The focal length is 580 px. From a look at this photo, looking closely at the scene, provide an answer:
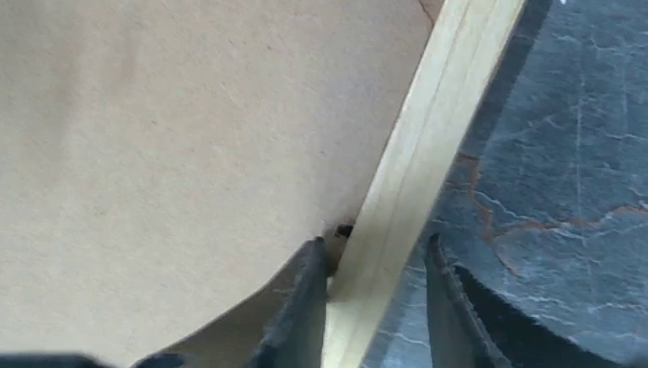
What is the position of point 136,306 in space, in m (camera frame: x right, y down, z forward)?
(-0.057, 0.038, 0.185)

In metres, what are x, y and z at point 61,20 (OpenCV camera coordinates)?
(-0.070, -0.044, 0.164)

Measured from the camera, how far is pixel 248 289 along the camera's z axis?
0.17 metres

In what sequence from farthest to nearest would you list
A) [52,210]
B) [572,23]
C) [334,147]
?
[52,210] > [334,147] > [572,23]

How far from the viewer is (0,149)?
0.610 feet

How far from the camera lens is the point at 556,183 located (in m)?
0.13

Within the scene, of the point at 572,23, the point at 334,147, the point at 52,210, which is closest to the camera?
the point at 572,23

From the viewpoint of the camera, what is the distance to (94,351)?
0.20m

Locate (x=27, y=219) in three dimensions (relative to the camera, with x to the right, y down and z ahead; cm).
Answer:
(-9.2, 1.1, 19.1)

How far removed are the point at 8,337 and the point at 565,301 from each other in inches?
7.26

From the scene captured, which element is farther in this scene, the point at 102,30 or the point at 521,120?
the point at 102,30

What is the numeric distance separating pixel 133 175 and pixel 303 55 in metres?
0.06

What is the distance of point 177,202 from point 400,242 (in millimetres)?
65

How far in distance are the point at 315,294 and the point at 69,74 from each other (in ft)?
0.31

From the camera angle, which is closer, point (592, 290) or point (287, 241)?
point (592, 290)

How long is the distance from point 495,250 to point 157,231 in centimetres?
9.6

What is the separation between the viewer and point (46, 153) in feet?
0.59

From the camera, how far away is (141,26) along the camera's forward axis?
0.510ft

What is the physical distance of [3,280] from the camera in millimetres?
203

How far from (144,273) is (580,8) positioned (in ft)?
0.46

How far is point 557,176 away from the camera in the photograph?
133 mm

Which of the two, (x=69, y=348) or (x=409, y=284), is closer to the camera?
(x=409, y=284)

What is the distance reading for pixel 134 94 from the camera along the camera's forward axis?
16.2 cm
